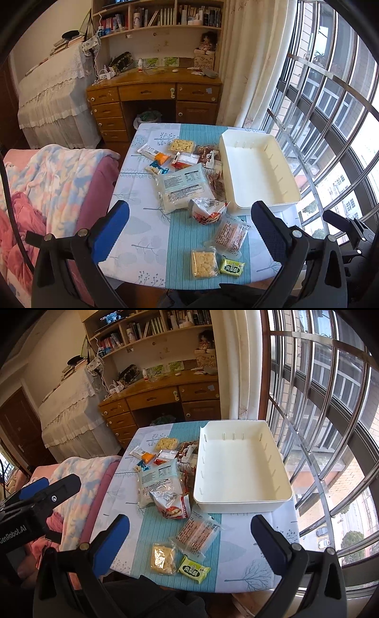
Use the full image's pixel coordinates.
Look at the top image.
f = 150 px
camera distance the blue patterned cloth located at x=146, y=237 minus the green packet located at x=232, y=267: 64 millimeters
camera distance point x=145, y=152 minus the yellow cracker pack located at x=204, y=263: 252 millimeters
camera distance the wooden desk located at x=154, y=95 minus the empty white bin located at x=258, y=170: 543 millimeters
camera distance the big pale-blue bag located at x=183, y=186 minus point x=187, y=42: -694 millimeters
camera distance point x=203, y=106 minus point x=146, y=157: 594 millimeters
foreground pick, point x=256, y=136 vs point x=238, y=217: point x=238, y=217
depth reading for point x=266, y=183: 492 millimeters
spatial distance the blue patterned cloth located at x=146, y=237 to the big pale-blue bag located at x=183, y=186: 186 millimeters
